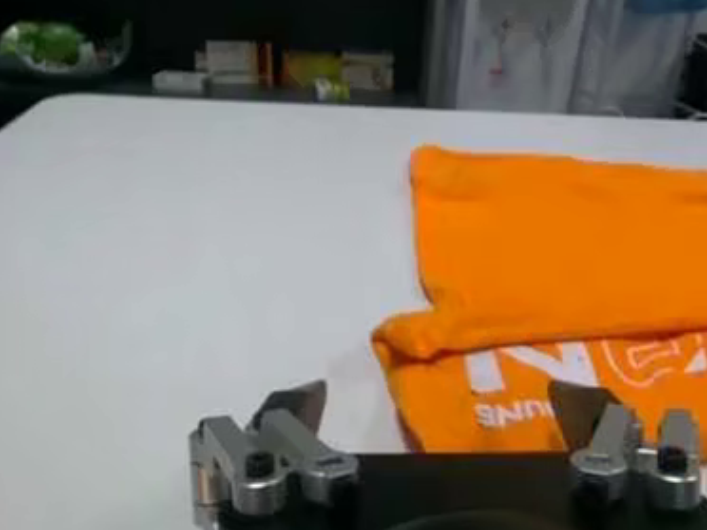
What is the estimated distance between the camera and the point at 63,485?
230mm

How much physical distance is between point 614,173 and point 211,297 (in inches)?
12.28

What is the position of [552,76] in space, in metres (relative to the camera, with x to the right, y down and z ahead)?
(0.495, -0.468, 1.512)

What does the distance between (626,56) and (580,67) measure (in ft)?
0.54

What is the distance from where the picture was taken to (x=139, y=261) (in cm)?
35.5

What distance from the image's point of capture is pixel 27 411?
260 mm

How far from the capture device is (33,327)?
30.4cm

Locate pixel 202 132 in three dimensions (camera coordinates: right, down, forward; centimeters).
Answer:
(-12.2, -10.9, 52.3)

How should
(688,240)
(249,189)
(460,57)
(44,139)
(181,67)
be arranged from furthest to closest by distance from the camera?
(181,67) > (460,57) > (44,139) > (249,189) > (688,240)

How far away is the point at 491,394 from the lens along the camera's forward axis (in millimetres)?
265

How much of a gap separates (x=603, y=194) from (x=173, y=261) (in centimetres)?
29.4

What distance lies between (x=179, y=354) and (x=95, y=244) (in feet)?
0.39

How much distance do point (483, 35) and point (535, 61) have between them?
0.15m

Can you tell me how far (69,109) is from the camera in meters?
0.56

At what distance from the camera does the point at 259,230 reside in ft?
1.27

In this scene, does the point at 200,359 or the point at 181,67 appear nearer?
the point at 200,359

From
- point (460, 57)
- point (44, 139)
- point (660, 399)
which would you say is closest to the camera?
point (660, 399)

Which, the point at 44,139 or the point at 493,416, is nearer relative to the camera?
the point at 493,416

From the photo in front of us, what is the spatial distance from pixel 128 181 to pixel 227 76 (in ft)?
4.54

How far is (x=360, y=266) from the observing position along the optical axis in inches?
13.87

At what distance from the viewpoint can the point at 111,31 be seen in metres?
1.80

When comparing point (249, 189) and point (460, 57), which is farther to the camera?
point (460, 57)

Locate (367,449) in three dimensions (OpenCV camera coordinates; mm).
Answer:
(6, 70, 242)
